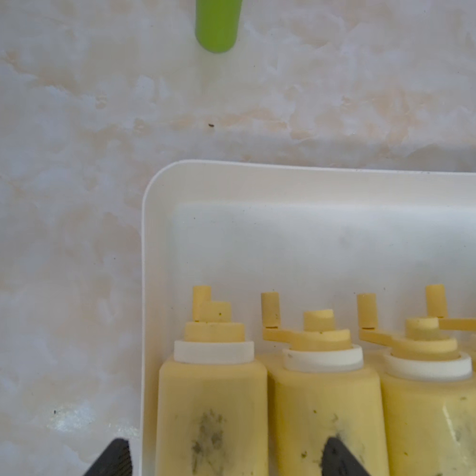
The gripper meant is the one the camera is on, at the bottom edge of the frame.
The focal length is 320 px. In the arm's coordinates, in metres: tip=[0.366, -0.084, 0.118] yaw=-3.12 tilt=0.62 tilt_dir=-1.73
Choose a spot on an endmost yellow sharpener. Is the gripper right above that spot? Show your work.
Endmost yellow sharpener: at (211, 423)
Where the gripper would land: (221, 434)
Offset right in the image: about -0.003 m
Offset up in the image: about 0.003 m
Image right, in the arm's axes = (cos(yaw), sin(yaw)) = (cos(-3.12), sin(-3.12)) = (-1.000, -0.022)
Image up, in the arm's axes = (-sin(yaw), cos(yaw)) = (0.022, -1.000)
Move = offset right * image right + offset up * image up = -0.003 * (-1.000, -0.022) + 0.003 * (0.022, -1.000) = (0.003, -0.003) m
Target = tip + move = (0.366, -0.084) + (0.003, -0.003) = (0.369, -0.087) m
Length of the move = sqrt(0.003^2 + (-0.003)^2) = 0.004 m
Lined up (within 0.02 m)? 0.004 < 0.02, so yes
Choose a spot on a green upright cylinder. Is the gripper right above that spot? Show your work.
Green upright cylinder: at (217, 24)
Where the gripper would land: (221, 434)
Offset right in the image: about 0.004 m
Offset up in the image: about 0.215 m
Image right, in the arm's axes = (cos(yaw), sin(yaw)) = (cos(-3.12), sin(-3.12)) = (-1.000, -0.022)
Image up, in the arm's axes = (-sin(yaw), cos(yaw)) = (0.022, -1.000)
Move = offset right * image right + offset up * image up = 0.004 * (-1.000, -0.022) + 0.215 * (0.022, -1.000) = (0.001, -0.215) m
Target = tip + move = (0.366, -0.084) + (0.001, -0.215) = (0.367, -0.299) m
Length of the move = sqrt(0.001^2 + (-0.215)^2) = 0.215 m
Lined up (within 0.02 m)? 0.215 >= 0.02, so no
